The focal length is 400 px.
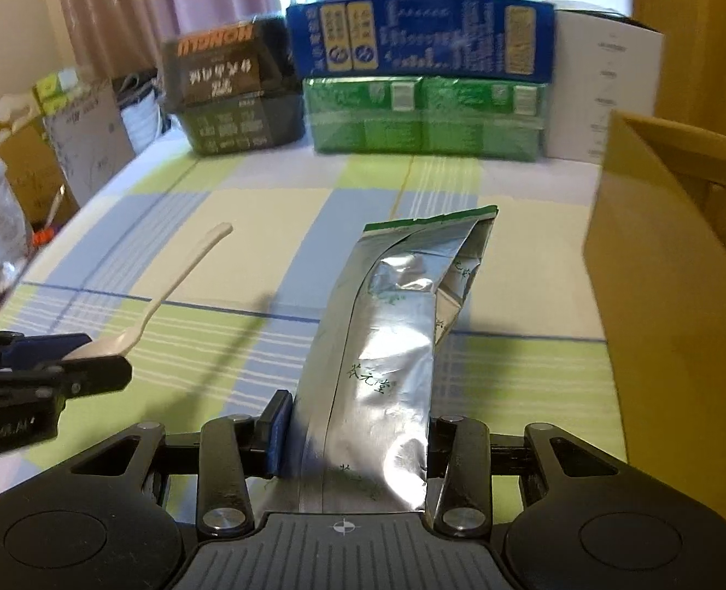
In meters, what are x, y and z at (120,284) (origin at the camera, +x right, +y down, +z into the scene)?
(-0.230, -0.011, 0.343)

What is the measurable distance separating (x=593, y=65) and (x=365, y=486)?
461 millimetres

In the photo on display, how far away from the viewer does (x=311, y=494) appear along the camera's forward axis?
89 mm

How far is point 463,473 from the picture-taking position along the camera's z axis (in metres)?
0.071

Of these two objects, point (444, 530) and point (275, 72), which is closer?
point (444, 530)

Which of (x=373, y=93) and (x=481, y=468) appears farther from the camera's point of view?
(x=373, y=93)

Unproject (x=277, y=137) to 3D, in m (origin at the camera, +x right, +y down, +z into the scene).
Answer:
(-0.109, -0.204, 0.496)

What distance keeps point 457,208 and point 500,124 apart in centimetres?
12.3

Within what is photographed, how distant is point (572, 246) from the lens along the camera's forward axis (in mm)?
322

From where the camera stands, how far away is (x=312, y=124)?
0.448 meters

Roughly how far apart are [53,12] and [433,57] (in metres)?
2.005

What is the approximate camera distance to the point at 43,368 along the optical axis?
5.28 inches

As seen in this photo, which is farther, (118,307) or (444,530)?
(118,307)

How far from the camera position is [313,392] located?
108 millimetres

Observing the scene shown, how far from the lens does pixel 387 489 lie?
0.285 ft

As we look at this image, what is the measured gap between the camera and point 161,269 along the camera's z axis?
13.85 inches

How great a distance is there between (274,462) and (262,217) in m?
0.334

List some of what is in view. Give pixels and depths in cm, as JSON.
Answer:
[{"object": "cardboard box", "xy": [673, 274], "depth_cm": 15.7}]
